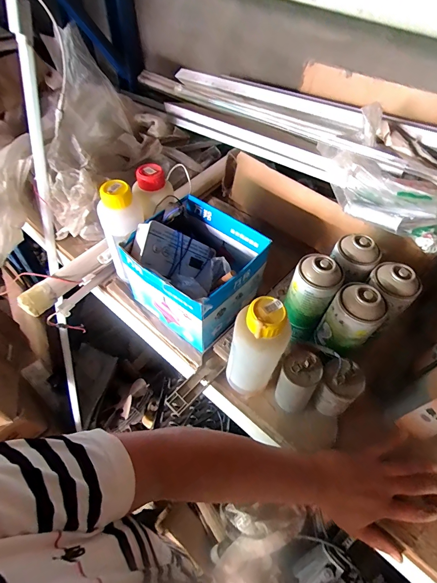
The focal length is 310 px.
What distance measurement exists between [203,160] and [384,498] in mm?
709

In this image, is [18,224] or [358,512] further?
[18,224]

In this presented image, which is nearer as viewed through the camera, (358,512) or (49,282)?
(358,512)

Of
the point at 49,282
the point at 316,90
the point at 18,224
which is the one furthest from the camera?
the point at 316,90

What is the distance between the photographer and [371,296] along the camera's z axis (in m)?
0.386

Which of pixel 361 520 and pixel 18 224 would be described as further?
pixel 18 224

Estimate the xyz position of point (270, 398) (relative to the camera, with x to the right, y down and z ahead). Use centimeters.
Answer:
(8.0, 16.3, 47.5)

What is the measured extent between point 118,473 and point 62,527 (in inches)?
2.06

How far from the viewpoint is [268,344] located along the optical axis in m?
0.350

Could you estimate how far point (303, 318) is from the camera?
18.83 inches

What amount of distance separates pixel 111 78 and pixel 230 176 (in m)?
0.589

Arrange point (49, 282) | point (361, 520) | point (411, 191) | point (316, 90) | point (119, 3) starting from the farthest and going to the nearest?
1. point (119, 3)
2. point (316, 90)
3. point (49, 282)
4. point (411, 191)
5. point (361, 520)

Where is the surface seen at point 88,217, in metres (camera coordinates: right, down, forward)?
(-0.233, -0.133, 0.555)

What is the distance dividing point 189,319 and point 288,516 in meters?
0.921

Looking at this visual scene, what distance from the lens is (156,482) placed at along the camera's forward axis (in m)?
0.322

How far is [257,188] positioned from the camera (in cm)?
66.3

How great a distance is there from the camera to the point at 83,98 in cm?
57.6

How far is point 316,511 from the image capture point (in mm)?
1087

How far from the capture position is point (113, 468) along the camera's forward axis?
10.38 inches

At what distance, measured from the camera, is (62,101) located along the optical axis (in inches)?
20.36

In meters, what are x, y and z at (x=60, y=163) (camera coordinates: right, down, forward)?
(-0.283, -0.229, 0.556)

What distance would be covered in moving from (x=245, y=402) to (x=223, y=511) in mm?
814

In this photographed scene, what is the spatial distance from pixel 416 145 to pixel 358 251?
21.0 cm
